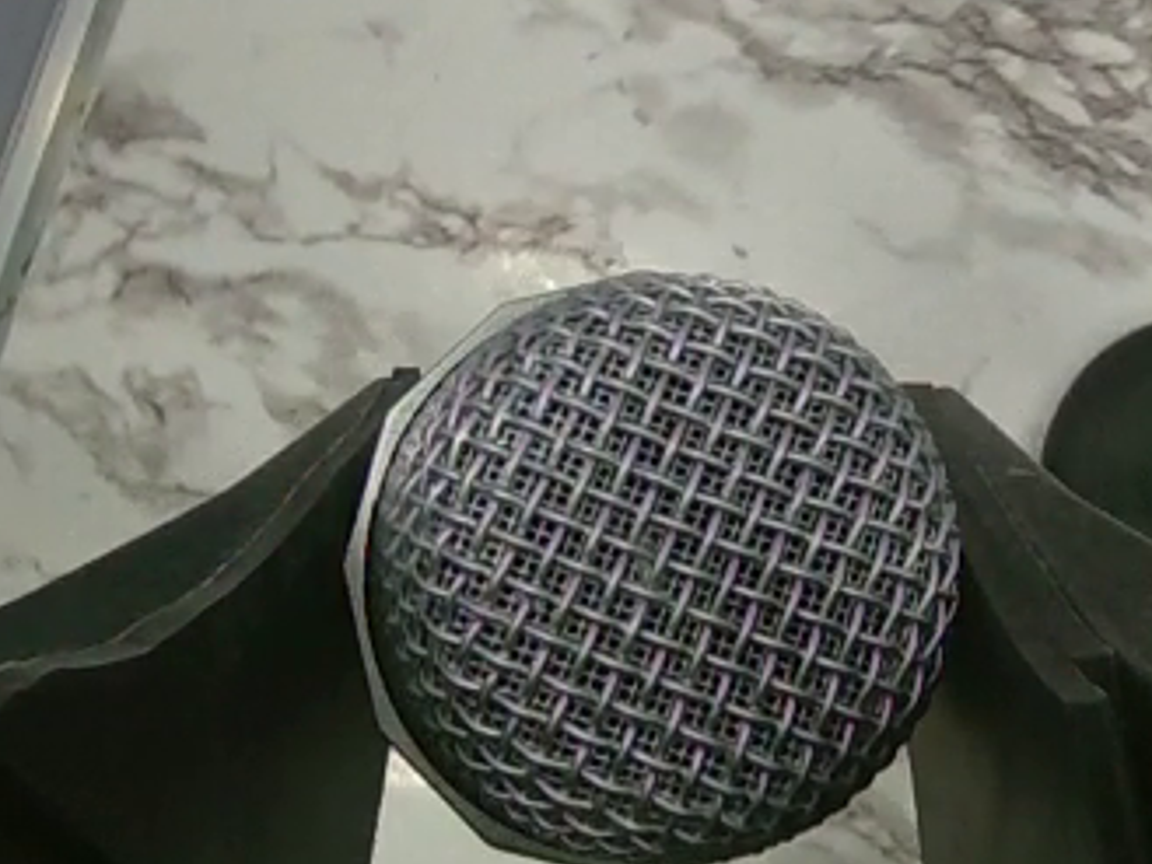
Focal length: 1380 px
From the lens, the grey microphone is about 10.8cm away.
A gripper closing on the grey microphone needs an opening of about 5.0cm.
